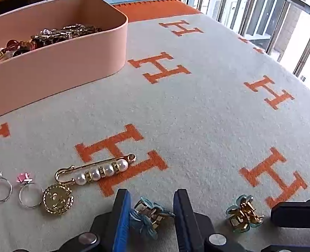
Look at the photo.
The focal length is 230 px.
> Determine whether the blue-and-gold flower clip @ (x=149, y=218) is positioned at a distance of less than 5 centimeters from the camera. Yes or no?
no
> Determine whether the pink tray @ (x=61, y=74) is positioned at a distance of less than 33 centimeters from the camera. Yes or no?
yes
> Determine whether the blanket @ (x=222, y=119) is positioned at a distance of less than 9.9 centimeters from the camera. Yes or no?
no
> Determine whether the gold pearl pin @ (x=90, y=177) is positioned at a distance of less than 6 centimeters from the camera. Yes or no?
no
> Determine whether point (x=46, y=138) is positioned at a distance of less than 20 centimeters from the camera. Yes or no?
yes
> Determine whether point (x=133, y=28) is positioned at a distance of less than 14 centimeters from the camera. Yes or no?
no
